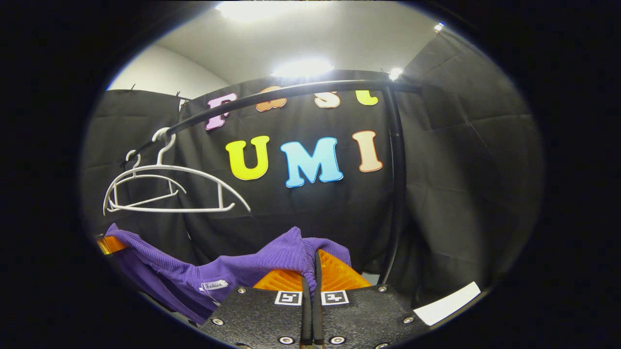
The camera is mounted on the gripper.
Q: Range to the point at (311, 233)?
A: I'd estimate 37.6 in.
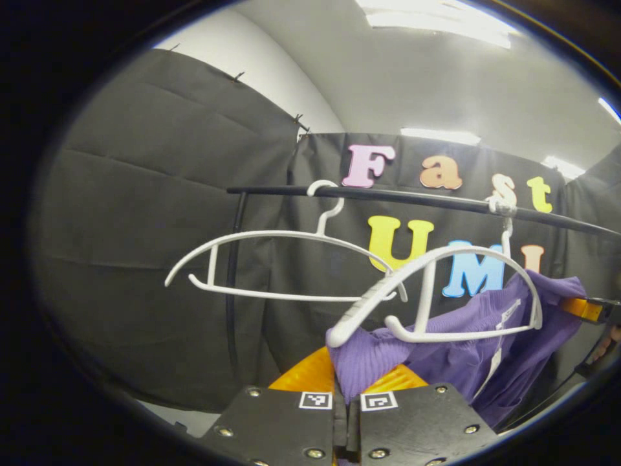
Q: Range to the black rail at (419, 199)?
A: I'd estimate 9.4 in.
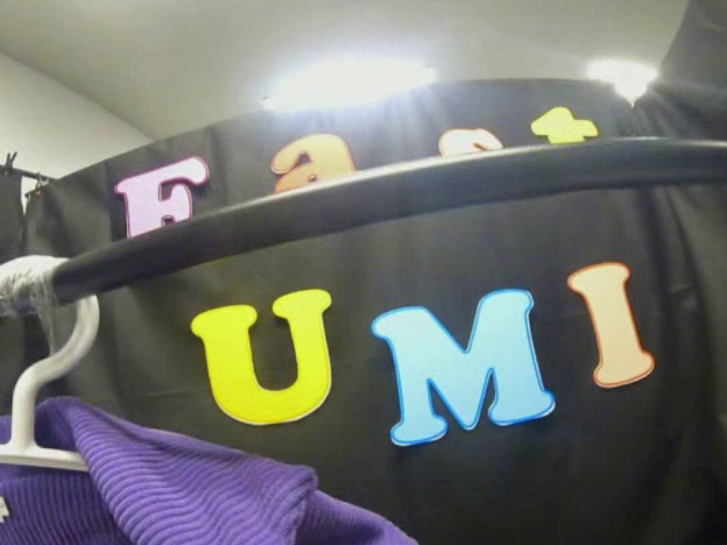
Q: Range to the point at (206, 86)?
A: I'd estimate 99.0 in.
